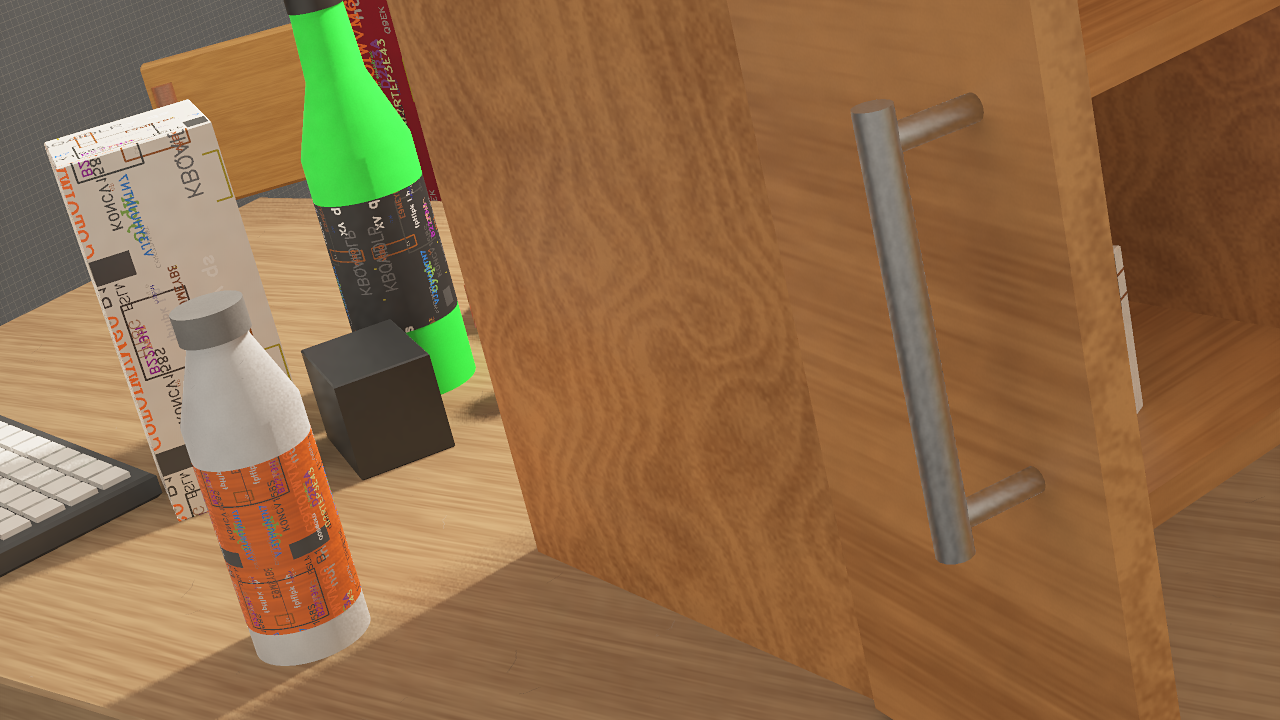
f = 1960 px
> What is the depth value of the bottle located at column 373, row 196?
1.019 metres
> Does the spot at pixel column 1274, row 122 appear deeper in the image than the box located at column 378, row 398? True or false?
false
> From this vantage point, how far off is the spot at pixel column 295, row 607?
0.804 metres
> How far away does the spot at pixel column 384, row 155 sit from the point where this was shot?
1.016 metres
